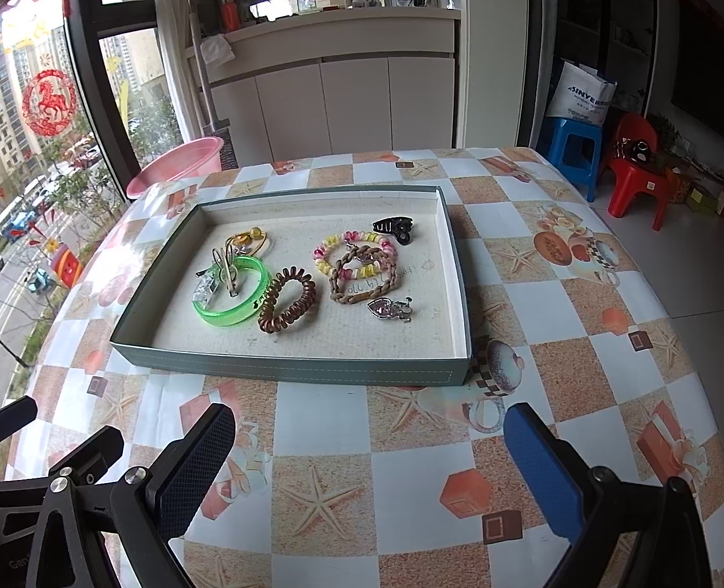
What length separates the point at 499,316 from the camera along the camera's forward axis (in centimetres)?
24.4

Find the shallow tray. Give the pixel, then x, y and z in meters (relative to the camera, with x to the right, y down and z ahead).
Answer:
(294, 364), at (-0.043, 0.044, 0.195)

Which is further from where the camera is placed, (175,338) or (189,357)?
(175,338)

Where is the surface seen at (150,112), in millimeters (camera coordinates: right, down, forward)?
(-980, -862, 1067)

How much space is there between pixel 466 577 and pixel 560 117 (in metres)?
1.681

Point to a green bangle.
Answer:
(234, 293)

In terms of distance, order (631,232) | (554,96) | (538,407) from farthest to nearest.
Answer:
(631,232), (554,96), (538,407)

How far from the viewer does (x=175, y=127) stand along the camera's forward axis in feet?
4.111

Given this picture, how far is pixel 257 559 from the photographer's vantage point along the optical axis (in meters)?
0.135

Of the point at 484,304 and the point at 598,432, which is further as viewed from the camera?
the point at 484,304

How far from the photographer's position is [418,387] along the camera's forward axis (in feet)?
0.686

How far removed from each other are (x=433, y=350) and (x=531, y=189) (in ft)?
0.968

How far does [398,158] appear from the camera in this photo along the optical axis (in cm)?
45.8

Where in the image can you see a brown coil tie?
[287,306]

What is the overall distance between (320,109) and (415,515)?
149.1 cm

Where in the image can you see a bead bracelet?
(354,254)

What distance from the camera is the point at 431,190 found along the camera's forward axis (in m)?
0.324

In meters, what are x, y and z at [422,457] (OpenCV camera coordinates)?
(0.037, 0.100, 0.176)

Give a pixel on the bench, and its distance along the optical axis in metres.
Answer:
(559, 313), 0.239 metres

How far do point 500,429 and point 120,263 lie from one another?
0.462 meters

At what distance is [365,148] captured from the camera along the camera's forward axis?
1430 millimetres

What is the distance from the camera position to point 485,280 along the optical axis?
10.71 inches
